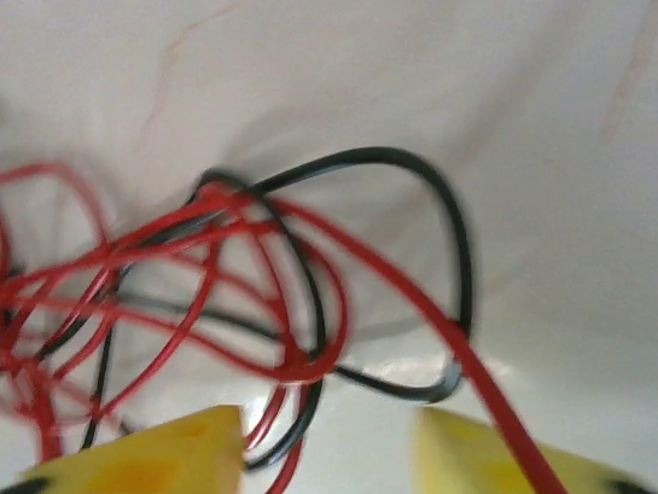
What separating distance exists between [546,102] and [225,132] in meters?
0.075

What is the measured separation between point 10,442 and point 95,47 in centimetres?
17.6

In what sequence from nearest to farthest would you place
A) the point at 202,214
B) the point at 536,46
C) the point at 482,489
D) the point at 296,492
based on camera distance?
the point at 482,489, the point at 536,46, the point at 202,214, the point at 296,492

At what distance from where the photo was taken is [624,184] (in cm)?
9.2

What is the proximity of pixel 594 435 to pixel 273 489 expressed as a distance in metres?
0.086

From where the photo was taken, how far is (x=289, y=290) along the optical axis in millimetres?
125

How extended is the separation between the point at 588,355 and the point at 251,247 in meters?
0.084

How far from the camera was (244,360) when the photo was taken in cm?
12.5

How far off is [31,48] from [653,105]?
159mm

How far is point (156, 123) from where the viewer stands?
0.129 meters

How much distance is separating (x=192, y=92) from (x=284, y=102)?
2.7 centimetres

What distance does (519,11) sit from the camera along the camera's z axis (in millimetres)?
91

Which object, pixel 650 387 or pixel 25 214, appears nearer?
pixel 650 387

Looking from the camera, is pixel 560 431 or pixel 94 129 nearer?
pixel 560 431

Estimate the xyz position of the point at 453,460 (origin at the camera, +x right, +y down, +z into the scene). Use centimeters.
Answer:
(1.8, 3.2, 6.9)

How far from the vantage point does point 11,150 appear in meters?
0.154

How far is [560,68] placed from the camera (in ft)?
0.298

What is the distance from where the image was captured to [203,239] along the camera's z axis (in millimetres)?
122

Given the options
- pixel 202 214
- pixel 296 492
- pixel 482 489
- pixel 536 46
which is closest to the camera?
pixel 482 489

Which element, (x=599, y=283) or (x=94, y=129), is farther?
(x=94, y=129)

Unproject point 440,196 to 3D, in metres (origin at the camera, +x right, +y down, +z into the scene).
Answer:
(0.023, -0.011, 0.100)

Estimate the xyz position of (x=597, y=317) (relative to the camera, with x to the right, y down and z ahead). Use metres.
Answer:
(0.056, 0.015, 0.099)

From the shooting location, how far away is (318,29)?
0.348 feet
